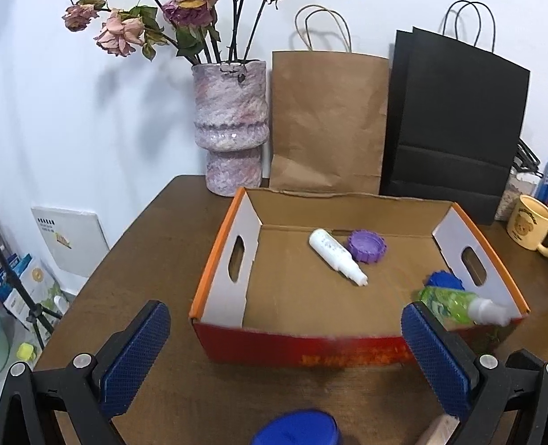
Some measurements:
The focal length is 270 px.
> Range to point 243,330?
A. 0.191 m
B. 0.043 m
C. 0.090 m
A.
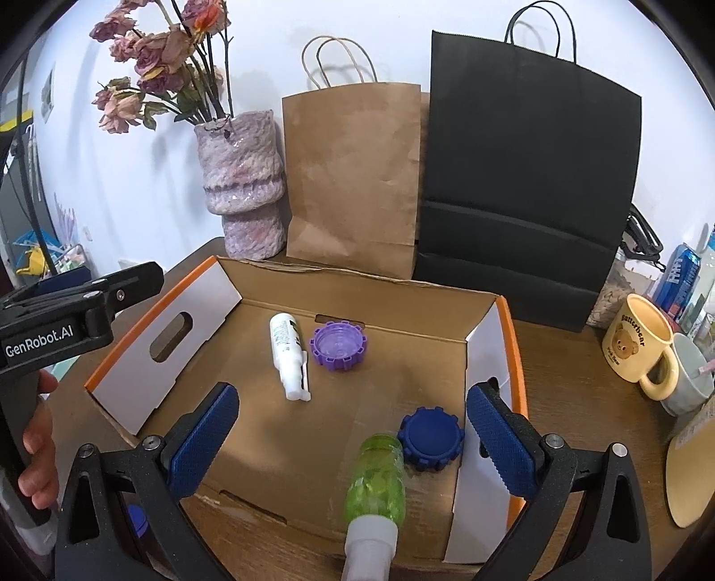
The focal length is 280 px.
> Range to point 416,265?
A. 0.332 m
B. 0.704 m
A.
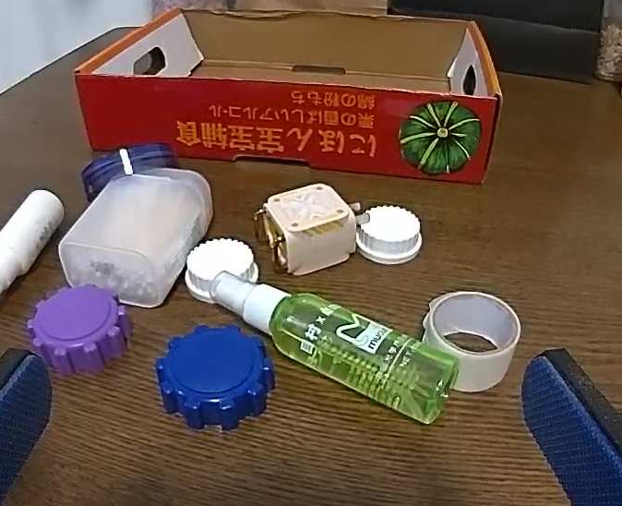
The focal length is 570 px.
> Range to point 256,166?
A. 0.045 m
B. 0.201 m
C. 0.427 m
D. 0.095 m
C.
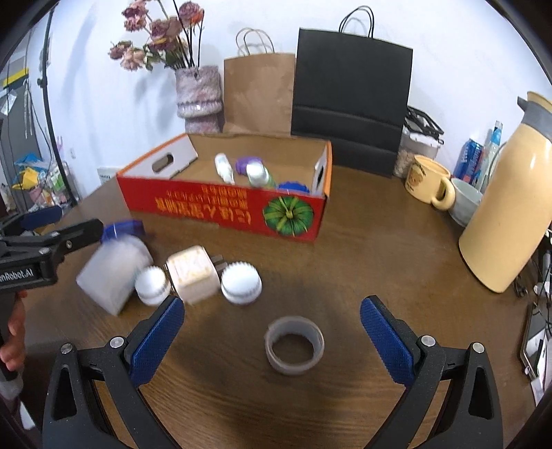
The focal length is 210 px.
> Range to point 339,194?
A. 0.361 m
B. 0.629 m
A.
